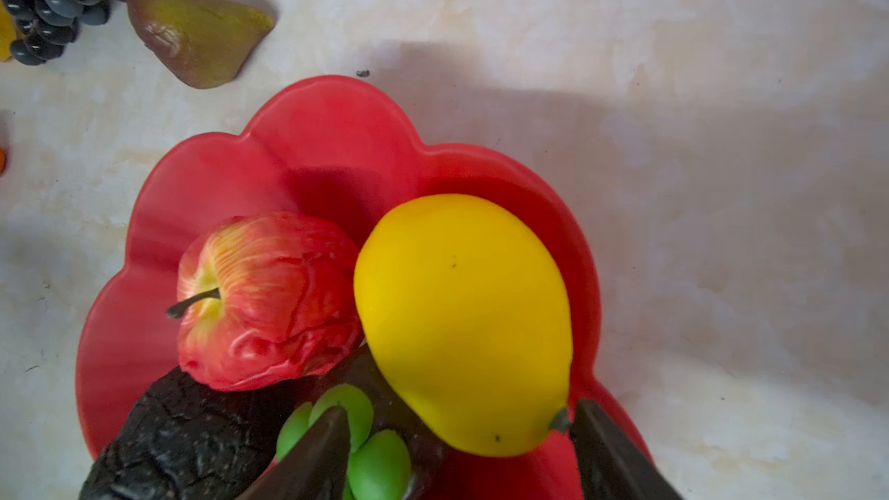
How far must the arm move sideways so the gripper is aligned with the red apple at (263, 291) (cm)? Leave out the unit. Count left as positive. +7.0
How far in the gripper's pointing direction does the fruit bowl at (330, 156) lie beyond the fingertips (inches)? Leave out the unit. 3.6
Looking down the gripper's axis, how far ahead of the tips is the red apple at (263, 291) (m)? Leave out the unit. 0.037
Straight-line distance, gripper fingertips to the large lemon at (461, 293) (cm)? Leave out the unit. 3.5
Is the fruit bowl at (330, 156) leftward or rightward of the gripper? left
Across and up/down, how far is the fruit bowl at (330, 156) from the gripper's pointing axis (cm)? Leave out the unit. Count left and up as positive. (+6.0, +4.4)
